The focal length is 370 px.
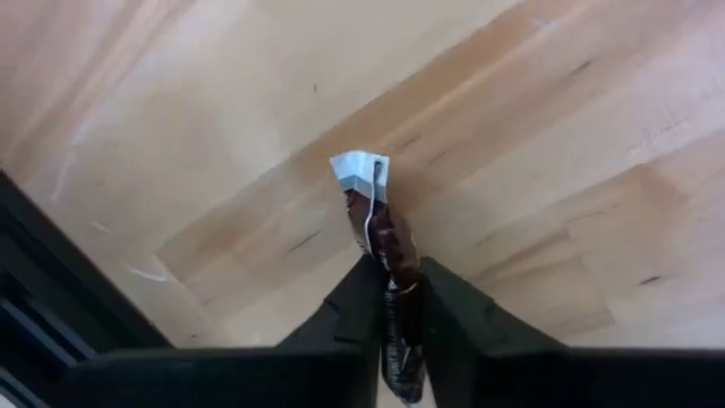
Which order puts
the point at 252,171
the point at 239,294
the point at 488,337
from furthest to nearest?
the point at 239,294 → the point at 252,171 → the point at 488,337

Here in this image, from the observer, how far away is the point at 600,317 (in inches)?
3.98

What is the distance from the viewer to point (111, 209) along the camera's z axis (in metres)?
0.126

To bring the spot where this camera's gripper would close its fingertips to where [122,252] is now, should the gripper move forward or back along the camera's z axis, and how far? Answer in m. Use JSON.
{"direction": "forward", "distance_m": 0.025}

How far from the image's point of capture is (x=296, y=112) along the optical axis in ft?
0.314

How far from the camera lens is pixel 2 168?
0.423 feet

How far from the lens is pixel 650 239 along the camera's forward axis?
89 mm

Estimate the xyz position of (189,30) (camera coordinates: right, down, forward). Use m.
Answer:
(-0.045, -0.045, 0.092)

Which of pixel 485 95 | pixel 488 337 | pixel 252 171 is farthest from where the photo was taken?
pixel 252 171

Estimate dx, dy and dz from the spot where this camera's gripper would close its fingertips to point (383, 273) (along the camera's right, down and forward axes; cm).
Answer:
(-0.6, -0.3, -1.8)

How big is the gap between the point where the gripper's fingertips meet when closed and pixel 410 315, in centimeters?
2.0

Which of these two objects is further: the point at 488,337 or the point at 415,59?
the point at 415,59

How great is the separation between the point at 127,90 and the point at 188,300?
0.251 feet

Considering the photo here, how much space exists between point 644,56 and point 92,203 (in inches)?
6.44

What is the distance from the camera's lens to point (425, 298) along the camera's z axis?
90mm

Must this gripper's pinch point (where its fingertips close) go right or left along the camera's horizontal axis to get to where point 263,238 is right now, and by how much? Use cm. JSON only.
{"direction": "left", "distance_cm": 4.2}

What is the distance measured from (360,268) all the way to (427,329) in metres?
0.022

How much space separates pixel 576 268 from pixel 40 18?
161mm

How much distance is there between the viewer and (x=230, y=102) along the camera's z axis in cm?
9.9

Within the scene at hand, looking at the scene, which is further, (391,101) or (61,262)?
(61,262)

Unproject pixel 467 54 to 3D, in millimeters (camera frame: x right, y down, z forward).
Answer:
(22, -34, 81)

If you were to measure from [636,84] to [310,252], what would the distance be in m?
0.092

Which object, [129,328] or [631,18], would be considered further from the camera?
[129,328]

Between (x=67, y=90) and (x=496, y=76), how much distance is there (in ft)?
0.399

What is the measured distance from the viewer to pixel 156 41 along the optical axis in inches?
3.77

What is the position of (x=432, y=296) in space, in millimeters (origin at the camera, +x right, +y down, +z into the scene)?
(15, 20, 84)

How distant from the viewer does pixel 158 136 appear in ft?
0.356
